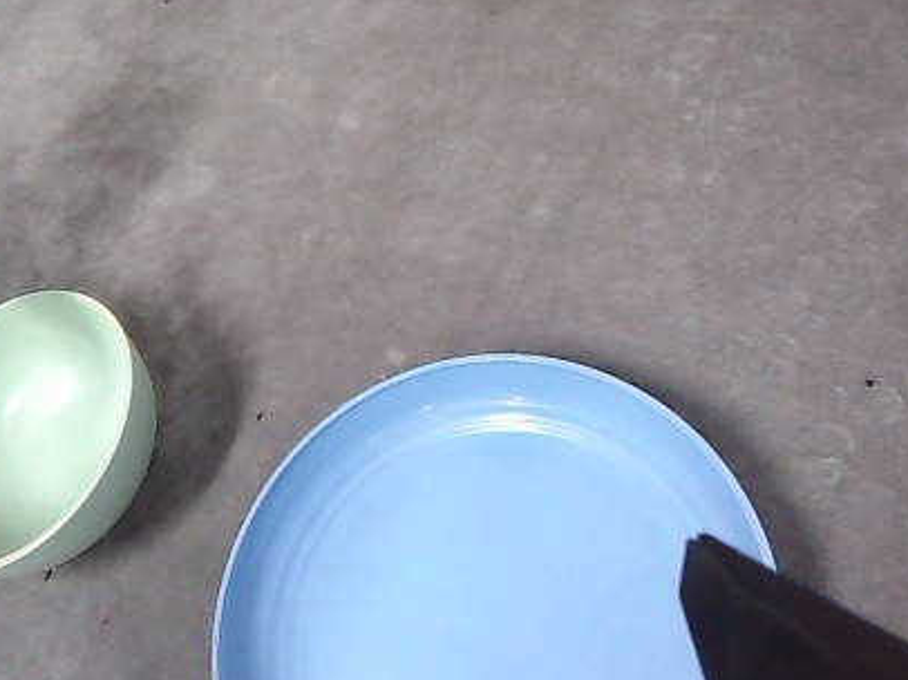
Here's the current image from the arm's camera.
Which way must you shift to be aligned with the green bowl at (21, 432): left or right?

Left, no doubt.

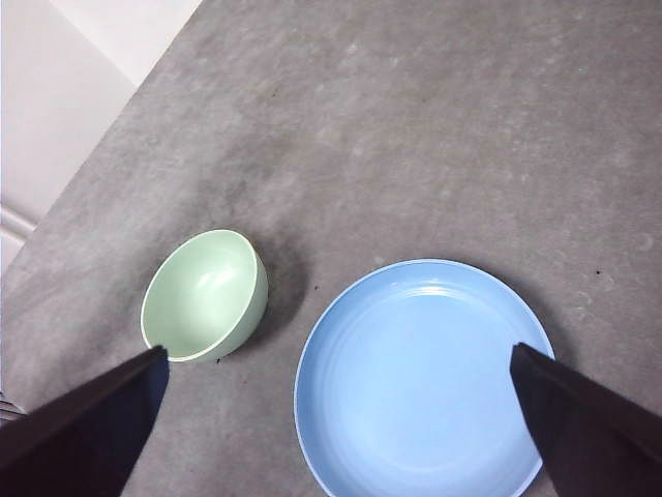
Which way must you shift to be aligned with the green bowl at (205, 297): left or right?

Left, no doubt.

